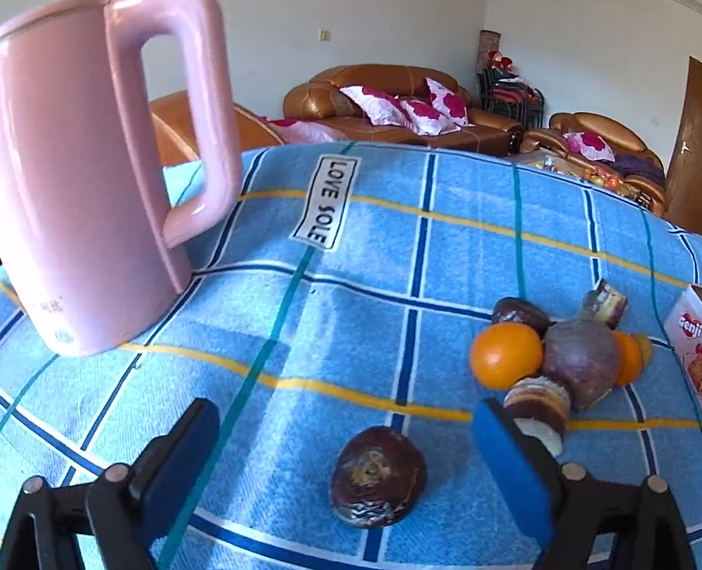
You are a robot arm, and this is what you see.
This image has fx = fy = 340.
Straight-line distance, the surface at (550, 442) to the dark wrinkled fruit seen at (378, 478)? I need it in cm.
7.2 cm
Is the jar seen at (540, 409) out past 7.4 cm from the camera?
Yes
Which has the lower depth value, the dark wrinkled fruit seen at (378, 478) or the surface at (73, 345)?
The dark wrinkled fruit seen at (378, 478)
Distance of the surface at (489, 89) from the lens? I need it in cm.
308.9 cm
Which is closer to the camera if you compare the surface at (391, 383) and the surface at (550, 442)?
The surface at (550, 442)
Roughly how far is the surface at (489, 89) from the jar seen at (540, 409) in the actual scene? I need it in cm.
400.8 cm
